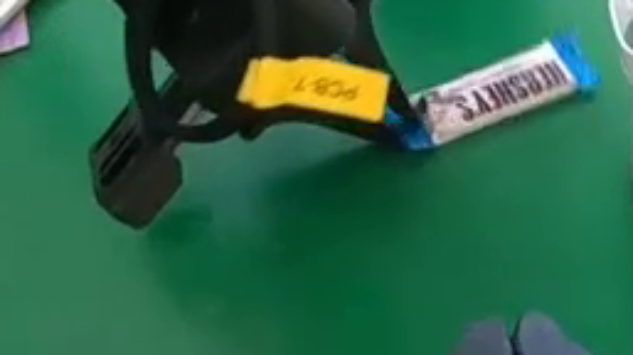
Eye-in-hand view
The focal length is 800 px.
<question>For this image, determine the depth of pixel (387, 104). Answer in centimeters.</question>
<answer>33.7 centimeters, roughly.</answer>
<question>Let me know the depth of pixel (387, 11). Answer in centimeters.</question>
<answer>Depth: 40.8 centimeters.</answer>
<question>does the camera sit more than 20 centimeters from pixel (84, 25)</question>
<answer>Yes</answer>
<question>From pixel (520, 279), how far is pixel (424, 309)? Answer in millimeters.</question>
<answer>My estimate is 39 millimeters.</answer>
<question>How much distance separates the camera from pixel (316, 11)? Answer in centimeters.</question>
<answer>Looks like 25.4 centimeters.</answer>
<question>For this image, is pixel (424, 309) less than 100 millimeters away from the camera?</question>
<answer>No</answer>
